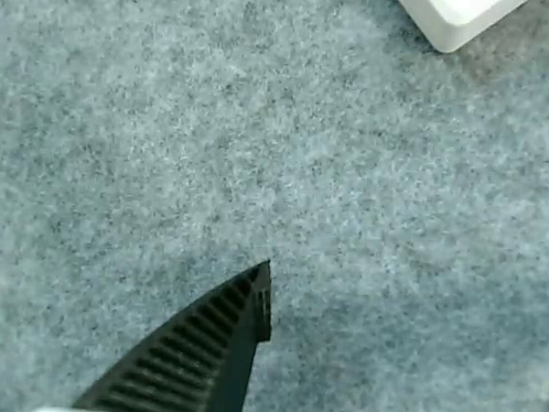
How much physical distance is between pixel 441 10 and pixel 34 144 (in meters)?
0.121

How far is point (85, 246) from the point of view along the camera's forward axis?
14.8 centimetres

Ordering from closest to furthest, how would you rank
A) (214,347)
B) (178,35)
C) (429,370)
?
(214,347) < (429,370) < (178,35)

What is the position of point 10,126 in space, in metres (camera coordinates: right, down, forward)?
(-0.081, -0.025, 0.157)

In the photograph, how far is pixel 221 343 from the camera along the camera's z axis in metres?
0.099

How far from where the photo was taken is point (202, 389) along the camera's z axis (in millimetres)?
85

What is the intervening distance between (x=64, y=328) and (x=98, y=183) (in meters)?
0.044

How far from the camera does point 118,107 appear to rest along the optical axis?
0.147 m

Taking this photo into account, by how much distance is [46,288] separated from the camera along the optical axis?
0.494 ft

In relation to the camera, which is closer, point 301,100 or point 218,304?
point 218,304

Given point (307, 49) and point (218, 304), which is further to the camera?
point (307, 49)

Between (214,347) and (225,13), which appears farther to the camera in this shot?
(225,13)

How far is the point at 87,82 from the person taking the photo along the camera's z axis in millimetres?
150

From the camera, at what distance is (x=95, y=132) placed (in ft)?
0.489

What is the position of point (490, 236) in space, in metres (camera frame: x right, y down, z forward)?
(0.053, 0.007, 0.121)

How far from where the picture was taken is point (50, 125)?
153 mm

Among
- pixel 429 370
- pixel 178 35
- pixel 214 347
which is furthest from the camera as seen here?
pixel 178 35

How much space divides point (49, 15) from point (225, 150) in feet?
0.235

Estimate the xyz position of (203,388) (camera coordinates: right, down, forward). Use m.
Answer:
(-0.012, 0.031, 0.086)

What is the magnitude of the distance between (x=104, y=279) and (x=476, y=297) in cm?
10.2

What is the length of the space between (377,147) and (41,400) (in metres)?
0.122

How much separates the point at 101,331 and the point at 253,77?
0.084 metres

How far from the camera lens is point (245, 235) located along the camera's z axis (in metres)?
0.137
